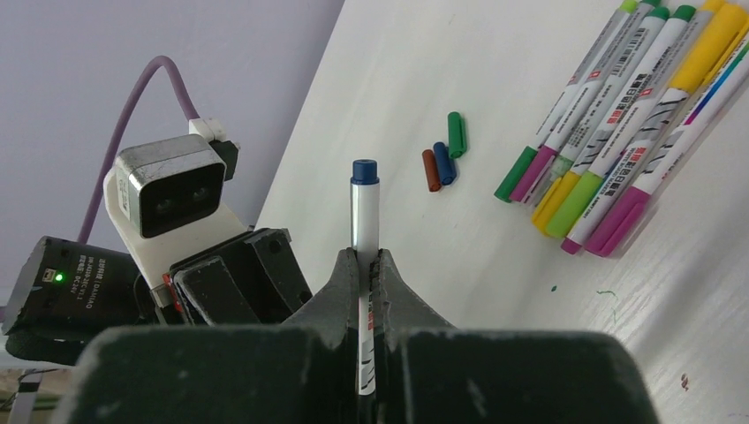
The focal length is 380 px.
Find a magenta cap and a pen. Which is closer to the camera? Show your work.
Magenta cap: at (623, 216), depth ≈ 19.9 cm
Pen: at (615, 24), depth ≈ 22.8 cm
Compare the depths: 19.9 < 22.8
Closer to the camera: magenta cap
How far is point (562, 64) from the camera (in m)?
0.262
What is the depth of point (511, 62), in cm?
30.1
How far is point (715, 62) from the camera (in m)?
0.185
